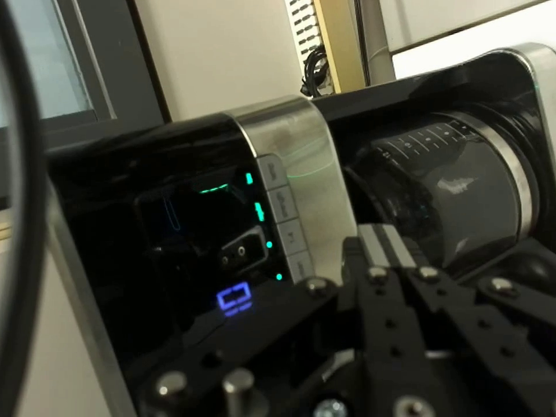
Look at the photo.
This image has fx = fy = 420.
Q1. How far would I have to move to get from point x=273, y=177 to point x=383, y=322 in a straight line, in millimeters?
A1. Approx. 93 millimeters

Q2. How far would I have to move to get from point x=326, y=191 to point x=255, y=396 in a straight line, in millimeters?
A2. Approx. 109 millimeters

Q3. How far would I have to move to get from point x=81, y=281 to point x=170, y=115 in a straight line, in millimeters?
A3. Approx. 411 millimeters

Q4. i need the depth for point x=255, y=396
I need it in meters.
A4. Approx. 0.086 meters

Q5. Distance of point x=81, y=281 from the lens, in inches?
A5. Approx. 6.2 inches

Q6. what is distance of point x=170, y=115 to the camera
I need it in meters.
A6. Approx. 0.539 meters

